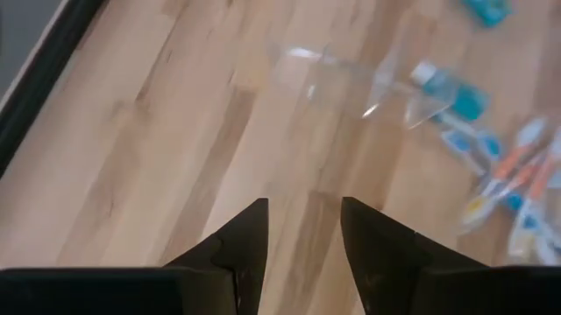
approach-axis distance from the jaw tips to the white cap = 263mm
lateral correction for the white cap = Right
